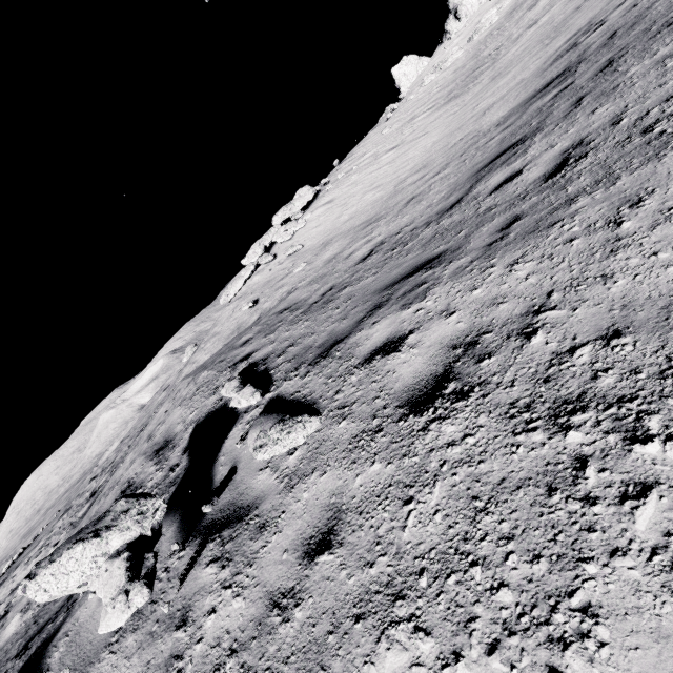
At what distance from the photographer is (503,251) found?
12.1ft

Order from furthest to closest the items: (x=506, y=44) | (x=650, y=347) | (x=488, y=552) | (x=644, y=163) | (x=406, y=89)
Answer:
(x=406, y=89), (x=506, y=44), (x=644, y=163), (x=650, y=347), (x=488, y=552)

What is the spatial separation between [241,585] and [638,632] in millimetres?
2299

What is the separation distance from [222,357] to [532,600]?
778 cm

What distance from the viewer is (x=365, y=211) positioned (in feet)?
41.0

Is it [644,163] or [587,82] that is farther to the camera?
[587,82]

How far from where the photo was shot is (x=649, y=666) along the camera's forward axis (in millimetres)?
1104

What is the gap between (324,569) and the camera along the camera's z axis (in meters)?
2.12

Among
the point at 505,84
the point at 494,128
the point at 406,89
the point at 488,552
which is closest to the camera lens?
the point at 488,552

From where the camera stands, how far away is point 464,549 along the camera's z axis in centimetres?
171

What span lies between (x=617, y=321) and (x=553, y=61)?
42.4ft

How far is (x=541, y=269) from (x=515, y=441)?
70.2 inches

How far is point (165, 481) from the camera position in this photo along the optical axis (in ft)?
17.7

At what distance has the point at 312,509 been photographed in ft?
8.47

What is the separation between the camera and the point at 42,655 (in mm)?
3350

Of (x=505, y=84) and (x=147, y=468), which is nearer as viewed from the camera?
(x=147, y=468)

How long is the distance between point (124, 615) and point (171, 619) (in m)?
0.34

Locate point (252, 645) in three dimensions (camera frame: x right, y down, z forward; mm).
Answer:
(-505, 1865, 2033)

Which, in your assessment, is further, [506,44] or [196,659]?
[506,44]

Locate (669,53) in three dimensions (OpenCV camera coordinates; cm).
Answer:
(490, -417, 495)

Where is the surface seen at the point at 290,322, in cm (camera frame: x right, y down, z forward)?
(-99, -31, 727)

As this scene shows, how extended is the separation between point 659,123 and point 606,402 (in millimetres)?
4020

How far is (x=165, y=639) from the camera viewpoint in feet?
8.20
